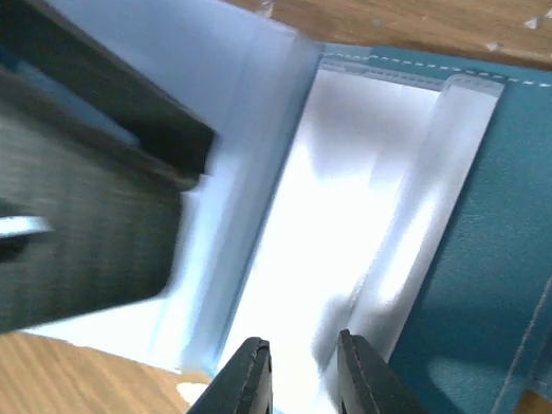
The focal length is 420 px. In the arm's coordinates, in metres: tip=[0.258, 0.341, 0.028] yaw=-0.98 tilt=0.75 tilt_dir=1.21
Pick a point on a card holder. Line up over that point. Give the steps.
Card holder: pixel (523, 205)
Where the gripper would land: (329, 350)
Gap right in the picture ~ 0.048 m
Gap up in the picture ~ 0.033 m
Picture right, in the arm's axes = (cos(yaw), sin(yaw)) = (cos(-0.98), sin(-0.98)) = (0.557, -0.830)
Picture up, in the arm's axes = (-sin(yaw), cos(yaw)) = (0.830, 0.557)
Move = gap right * picture right + gap up * picture up = 0.048 * (0.557, -0.830) + 0.033 * (0.830, 0.557) = (0.054, -0.021) m
Goal = tip + move = (0.258, 0.341) + (0.054, -0.021) = (0.312, 0.320) m
Distance to move = sqrt(0.054**2 + (-0.021)**2) = 0.058 m
Lined up to begin with (within 0.02 m)? 0.058 >= 0.02, so no
